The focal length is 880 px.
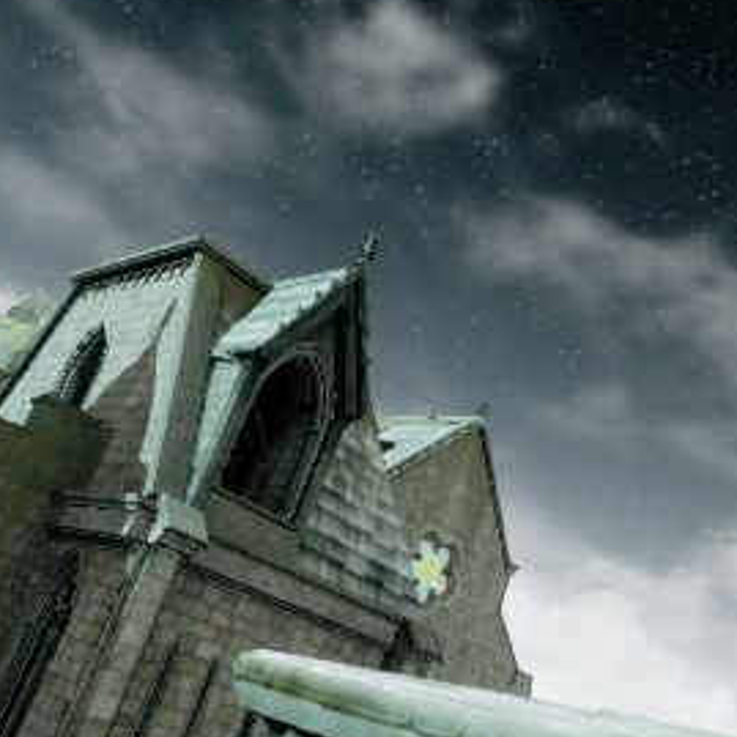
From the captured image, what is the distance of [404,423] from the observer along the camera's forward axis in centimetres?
4861

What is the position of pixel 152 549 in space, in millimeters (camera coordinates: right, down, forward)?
(-3713, 3300, 15955)

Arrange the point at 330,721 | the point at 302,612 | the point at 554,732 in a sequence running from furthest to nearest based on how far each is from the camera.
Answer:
the point at 302,612 → the point at 330,721 → the point at 554,732

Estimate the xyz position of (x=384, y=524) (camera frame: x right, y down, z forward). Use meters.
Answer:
(0.49, 3.84, 20.86)

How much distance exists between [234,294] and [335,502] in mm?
5164

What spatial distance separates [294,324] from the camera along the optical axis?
18073mm

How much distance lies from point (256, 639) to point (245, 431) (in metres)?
12.6

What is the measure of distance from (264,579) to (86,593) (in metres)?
3.24

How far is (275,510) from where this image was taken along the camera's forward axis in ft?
60.3

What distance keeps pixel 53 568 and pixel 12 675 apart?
212 cm

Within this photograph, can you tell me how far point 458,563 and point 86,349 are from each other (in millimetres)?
25480

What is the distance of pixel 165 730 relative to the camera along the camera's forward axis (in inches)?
639

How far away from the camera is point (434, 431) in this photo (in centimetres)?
4538

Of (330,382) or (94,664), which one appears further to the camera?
(330,382)

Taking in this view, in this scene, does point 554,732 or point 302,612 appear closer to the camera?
point 554,732

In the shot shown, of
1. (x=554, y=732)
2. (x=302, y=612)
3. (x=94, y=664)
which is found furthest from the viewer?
(x=302, y=612)

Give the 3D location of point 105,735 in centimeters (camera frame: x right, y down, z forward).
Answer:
(-440, 635, 1516)

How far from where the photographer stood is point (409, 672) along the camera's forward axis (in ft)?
63.8

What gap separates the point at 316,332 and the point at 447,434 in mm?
25466

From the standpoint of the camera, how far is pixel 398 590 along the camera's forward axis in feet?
66.2

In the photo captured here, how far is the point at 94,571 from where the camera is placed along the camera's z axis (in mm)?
16634

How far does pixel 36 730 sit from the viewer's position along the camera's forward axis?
15222 mm
